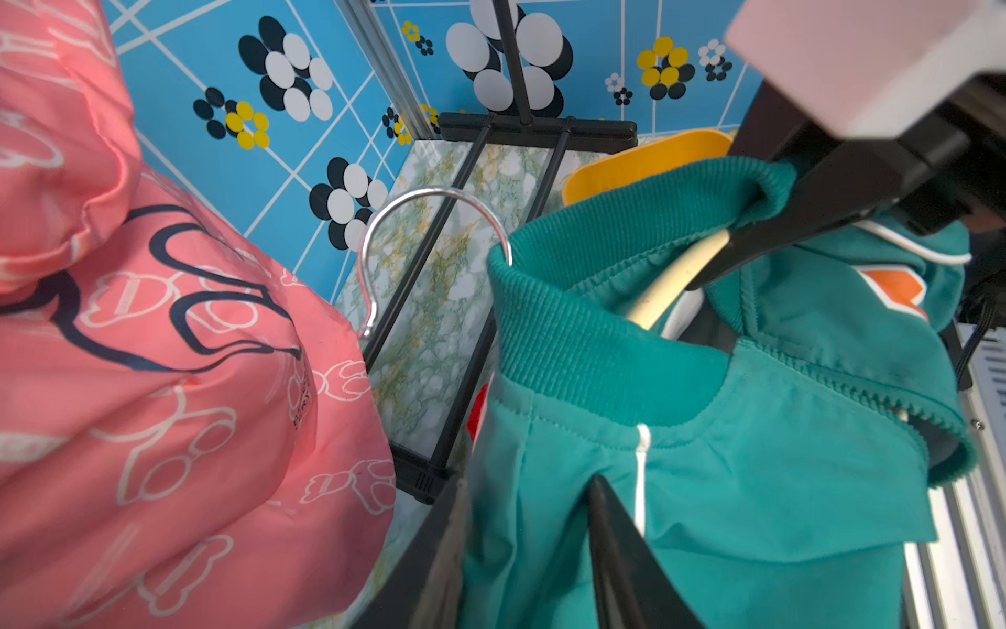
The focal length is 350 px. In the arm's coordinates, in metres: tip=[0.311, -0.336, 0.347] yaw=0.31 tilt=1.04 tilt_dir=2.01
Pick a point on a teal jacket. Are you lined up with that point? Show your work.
Teal jacket: pixel (784, 475)
Where the gripper would land if it went straight down: (520, 494)
Error right in the image ≈ 0.088 m
Error up in the image ≈ 0.007 m
Image right, in the arm's axes = (cos(yaw), sin(yaw)) = (cos(0.31), sin(0.31)) = (0.952, 0.305)
Image up, in the arm's axes = (-sin(yaw), cos(yaw)) = (-0.305, 0.952)
Move = error right × image right + error up × image up = 0.088 × (0.952, 0.305) + 0.007 × (-0.305, 0.952) = (0.082, 0.034) m
Goal = tip + move = (0.311, -0.336) + (0.082, 0.034) = (0.393, -0.302) m
Distance to move = √(0.082² + 0.034²) = 0.089 m
Lined up (within 0.02 m)? 0.089 ≥ 0.02, so no
